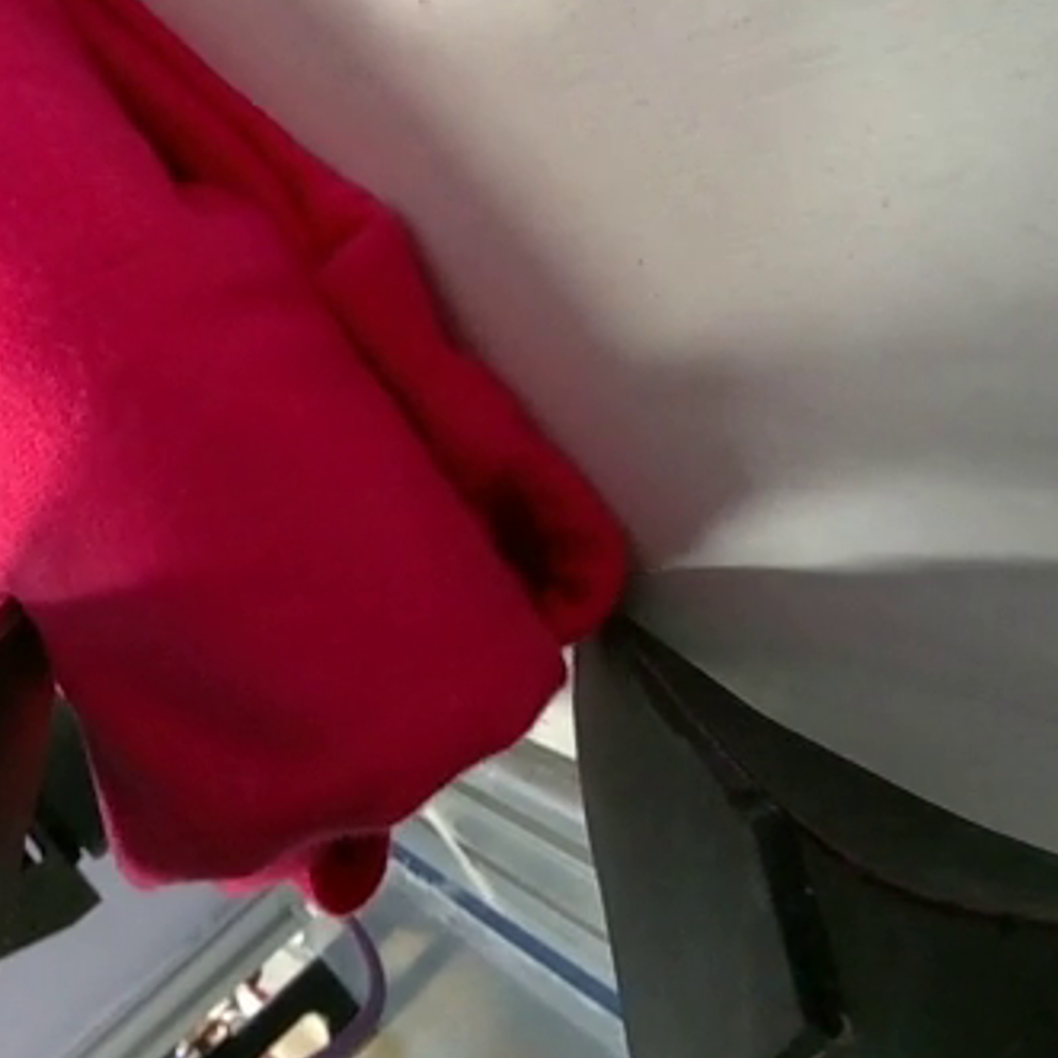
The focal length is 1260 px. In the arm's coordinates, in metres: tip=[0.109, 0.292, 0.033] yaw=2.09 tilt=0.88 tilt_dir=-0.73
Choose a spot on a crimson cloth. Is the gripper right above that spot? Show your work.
Crimson cloth: pixel (155, 353)
Going straight down, the gripper lands at: (480, 499)
Error right in the image ≈ -0.018 m
Error up in the image ≈ 0.044 m
Image right, in the arm's axes = (cos(yaw), sin(yaw)) = (cos(2.09), sin(2.09)) = (-0.496, 0.868)
Image up, in the arm's axes = (-sin(yaw), cos(yaw)) = (-0.868, -0.496)
Move = error right × image right + error up × image up = -0.018 × (-0.496, 0.868) + 0.044 × (-0.868, -0.496) = (-0.029, -0.037) m
Target = tip + move = (0.109, 0.292) + (-0.029, -0.037) = (0.080, 0.255) m
Length of the move = √((-0.029)² + (-0.037)²) = 0.047 m
Lined up (within 0.02 m)? 0.047 ≥ 0.02, so no
